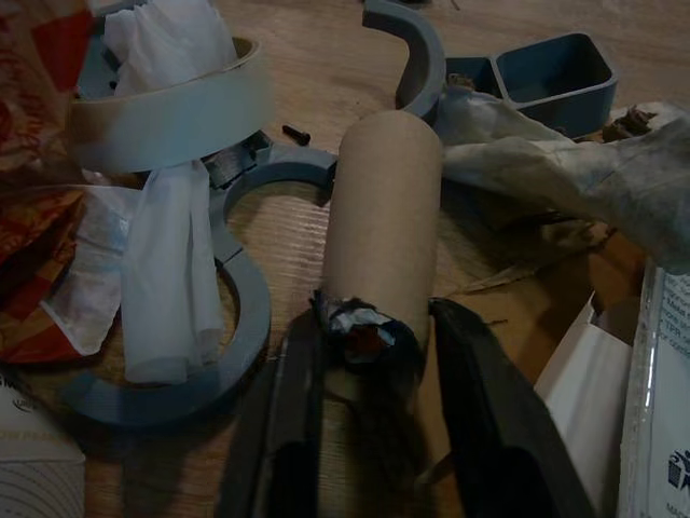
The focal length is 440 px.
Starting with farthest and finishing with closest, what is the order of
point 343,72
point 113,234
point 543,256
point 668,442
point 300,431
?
point 343,72, point 543,256, point 113,234, point 668,442, point 300,431

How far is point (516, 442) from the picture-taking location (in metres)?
0.064

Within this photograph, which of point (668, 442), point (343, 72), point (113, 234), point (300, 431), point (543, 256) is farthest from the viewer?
point (343, 72)

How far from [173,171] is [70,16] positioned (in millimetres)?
42

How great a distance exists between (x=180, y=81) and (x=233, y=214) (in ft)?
0.148

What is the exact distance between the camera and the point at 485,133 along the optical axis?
15.4 cm

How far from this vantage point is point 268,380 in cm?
7.9

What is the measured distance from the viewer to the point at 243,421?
0.234 ft

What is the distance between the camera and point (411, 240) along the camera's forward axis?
106mm

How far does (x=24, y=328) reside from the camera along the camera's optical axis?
0.103 meters

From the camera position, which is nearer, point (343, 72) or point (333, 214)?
point (333, 214)

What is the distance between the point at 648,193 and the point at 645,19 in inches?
10.71

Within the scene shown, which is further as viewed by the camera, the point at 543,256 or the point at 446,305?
the point at 543,256

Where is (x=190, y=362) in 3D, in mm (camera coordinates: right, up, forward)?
(-37, -26, 107)

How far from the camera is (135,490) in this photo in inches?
4.04

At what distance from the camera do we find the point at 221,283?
134mm

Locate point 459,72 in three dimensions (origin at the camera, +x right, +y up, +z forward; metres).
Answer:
(0.053, 0.084, 0.201)

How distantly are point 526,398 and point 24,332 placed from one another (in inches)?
4.28

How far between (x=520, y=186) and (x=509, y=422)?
9.2 cm

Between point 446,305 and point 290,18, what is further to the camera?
point 290,18

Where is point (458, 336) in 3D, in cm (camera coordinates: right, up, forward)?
(2.2, -1.5, 8.5)

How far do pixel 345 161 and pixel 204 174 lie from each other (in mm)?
42

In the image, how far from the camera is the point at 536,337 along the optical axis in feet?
0.427
